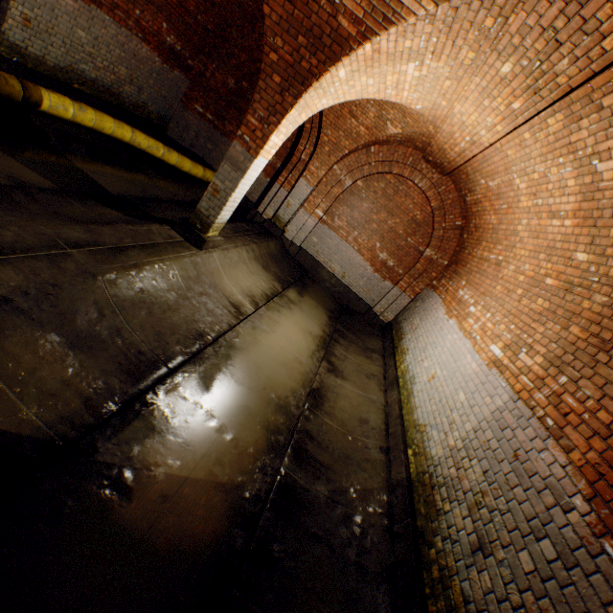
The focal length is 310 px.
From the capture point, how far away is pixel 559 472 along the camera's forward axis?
2471mm

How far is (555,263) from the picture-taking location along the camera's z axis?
3.95m

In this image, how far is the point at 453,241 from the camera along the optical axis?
8.84 metres

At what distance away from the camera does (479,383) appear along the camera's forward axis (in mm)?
4086

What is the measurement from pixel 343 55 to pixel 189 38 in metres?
6.95

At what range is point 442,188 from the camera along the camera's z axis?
8.55 metres

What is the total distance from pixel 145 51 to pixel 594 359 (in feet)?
34.9

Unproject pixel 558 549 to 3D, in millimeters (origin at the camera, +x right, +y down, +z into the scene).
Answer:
(1755, 1688, 2131)

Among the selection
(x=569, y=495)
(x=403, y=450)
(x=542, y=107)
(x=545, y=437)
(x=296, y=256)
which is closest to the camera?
(x=569, y=495)

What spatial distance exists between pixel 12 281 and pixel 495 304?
20.2ft

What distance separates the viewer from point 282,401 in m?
4.55

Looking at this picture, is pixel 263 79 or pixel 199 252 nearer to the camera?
pixel 263 79

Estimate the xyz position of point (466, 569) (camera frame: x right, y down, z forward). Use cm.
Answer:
(134, 219, 255)

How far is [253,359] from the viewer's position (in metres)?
4.87

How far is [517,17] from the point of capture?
2.60m

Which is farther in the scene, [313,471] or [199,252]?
[199,252]

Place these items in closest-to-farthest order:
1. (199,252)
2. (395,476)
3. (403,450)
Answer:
(395,476), (403,450), (199,252)

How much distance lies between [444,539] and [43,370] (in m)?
3.91

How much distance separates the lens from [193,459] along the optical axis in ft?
9.92

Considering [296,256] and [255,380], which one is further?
[296,256]

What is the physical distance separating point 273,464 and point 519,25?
16.2ft

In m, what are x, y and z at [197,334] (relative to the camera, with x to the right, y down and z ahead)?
(-1.50, 0.39, 4.24)

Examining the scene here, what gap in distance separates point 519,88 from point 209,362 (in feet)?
15.9
